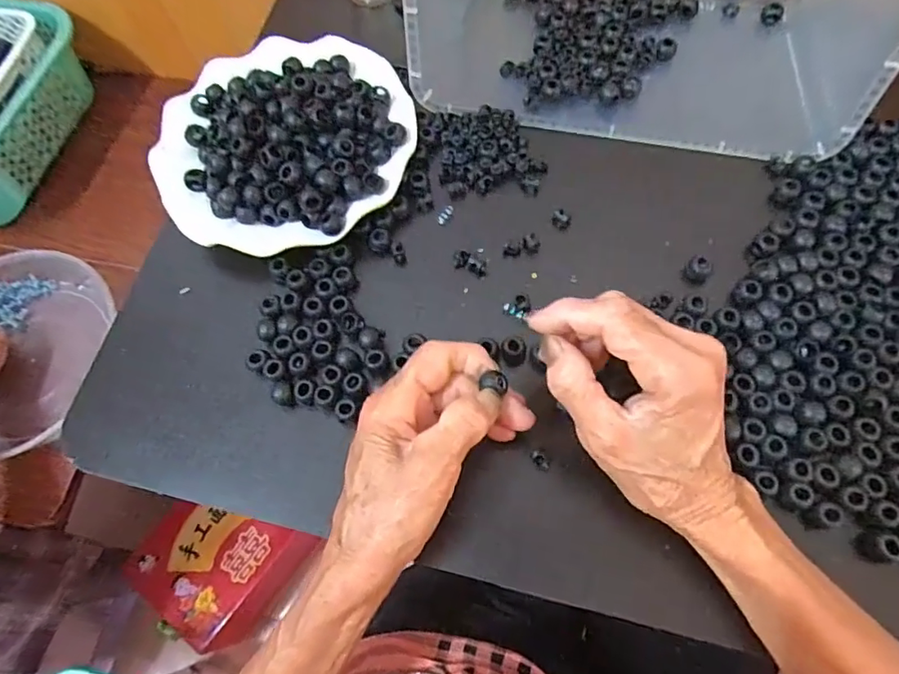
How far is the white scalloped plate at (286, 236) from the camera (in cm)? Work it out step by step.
Edge pixels: (149, 150), (415, 148)
Actual size ≈ 18.3 cm
Size in pixels = √((415 − 149)² + (150 − 148)²) = 266 px
Focal length ≈ 540 px
Depth = focal length × actual size / size in pixels = 540 × 18.3 / 266 = 37.2 cm
